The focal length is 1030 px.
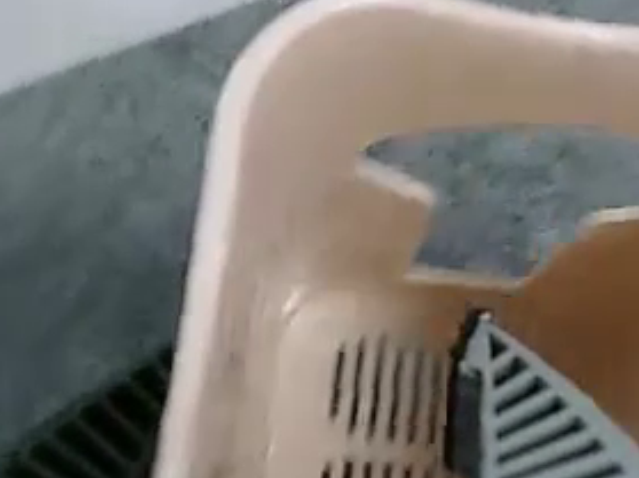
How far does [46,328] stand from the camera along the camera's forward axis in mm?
303

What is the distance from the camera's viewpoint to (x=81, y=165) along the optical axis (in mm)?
323

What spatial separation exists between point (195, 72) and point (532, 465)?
0.801ft

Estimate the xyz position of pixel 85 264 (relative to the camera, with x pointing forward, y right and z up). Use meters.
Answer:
(0.309, -0.071, -0.008)

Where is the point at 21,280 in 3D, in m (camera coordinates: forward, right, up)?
(0.311, -0.091, -0.013)

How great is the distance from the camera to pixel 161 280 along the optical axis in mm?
302

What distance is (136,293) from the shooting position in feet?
0.989

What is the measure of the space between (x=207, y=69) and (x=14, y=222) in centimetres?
7.8

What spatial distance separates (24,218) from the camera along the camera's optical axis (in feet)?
1.047

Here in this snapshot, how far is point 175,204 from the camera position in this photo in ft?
1.020

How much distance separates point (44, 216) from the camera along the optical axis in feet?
1.044

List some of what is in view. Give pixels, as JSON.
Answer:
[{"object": "basket", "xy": [269, 229]}]

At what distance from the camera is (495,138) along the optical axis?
299mm
